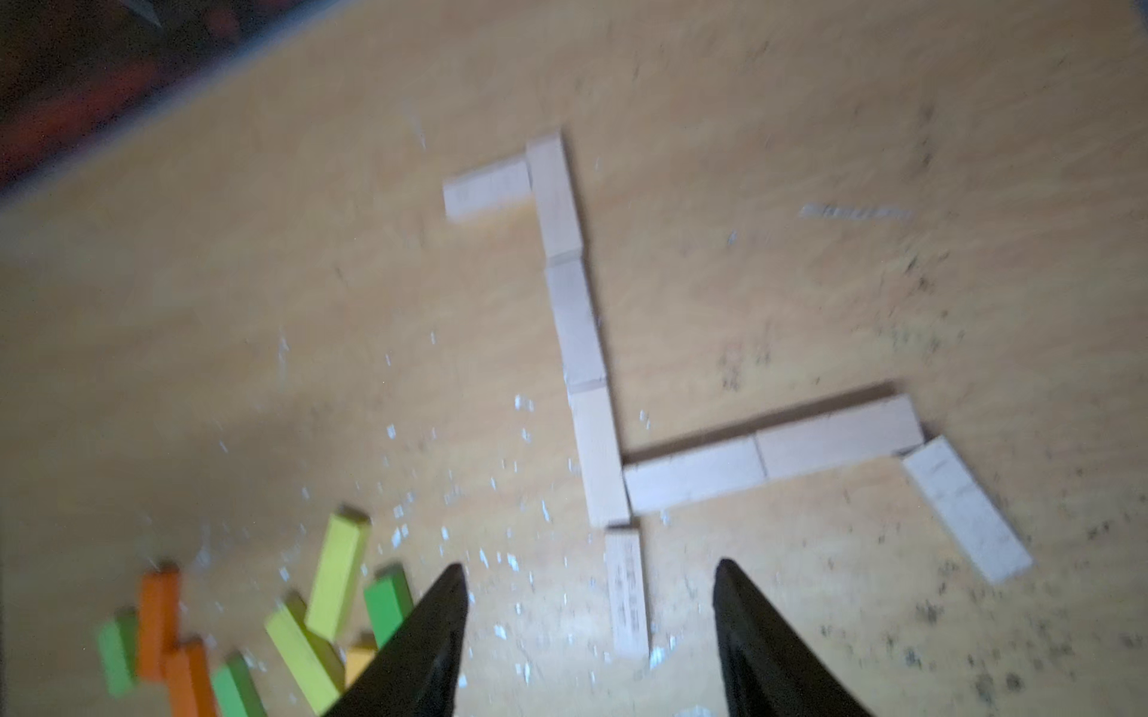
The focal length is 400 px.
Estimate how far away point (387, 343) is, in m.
0.35
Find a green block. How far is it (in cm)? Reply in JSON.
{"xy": [117, 633], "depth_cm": 38.8}
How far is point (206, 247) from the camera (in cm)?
41.2
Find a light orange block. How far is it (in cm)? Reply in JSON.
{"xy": [161, 584], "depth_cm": 37.8}
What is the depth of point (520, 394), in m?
0.31
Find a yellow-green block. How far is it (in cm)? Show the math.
Position in the image: (308, 655)
Edge pixels: (287, 665), (327, 642)
Size in the image = sqrt((327 - 287)^2 + (665 - 642)^2) = 46 px
True size ≈ 3.6 cm
Distance = focal length * true size / size in the image = 400 * 3.6 / 46 = 31.3 cm
